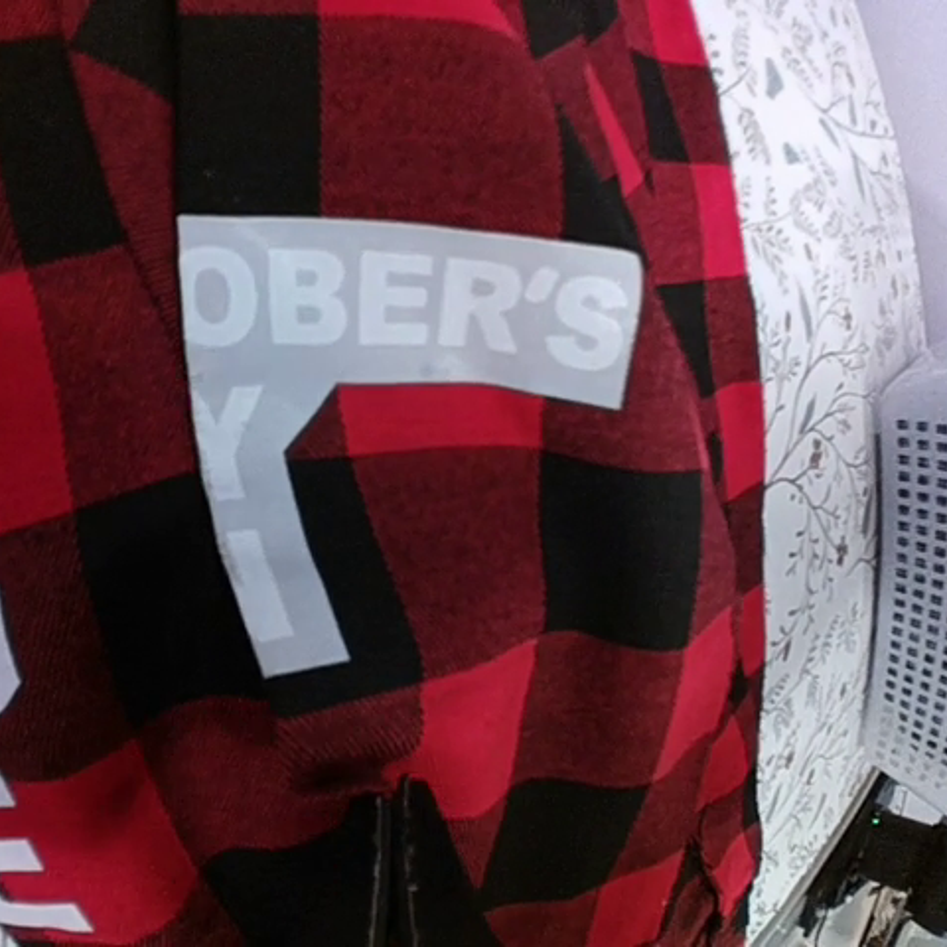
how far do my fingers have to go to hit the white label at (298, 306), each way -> The fingertips need to go 1.5 centimetres to the left, 6.5 centimetres up and 4.2 centimetres forward.
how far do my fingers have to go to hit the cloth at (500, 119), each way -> The fingertips need to go 1.9 centimetres to the right, 9.6 centimetres up and 6.0 centimetres forward.
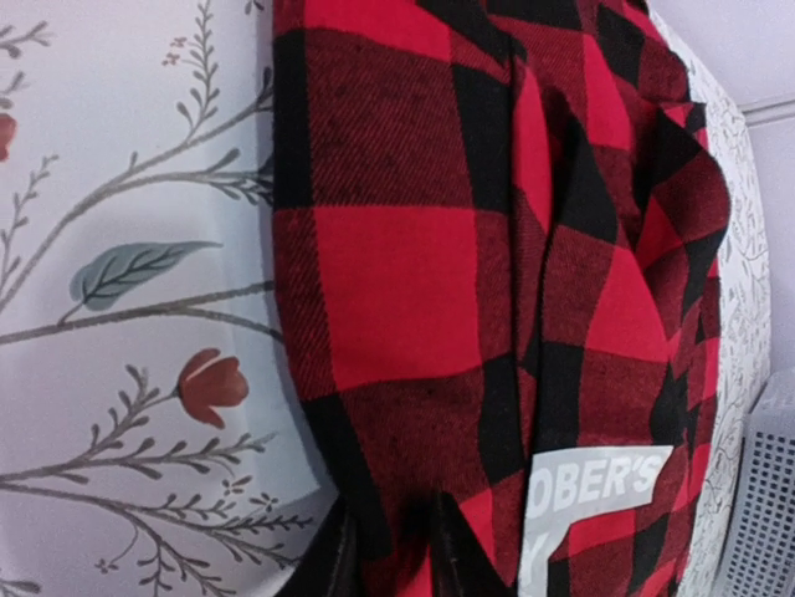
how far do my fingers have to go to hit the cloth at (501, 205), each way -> The fingertips need to go 2.6 centimetres to the right, 6.3 centimetres up and 3.8 centimetres forward.
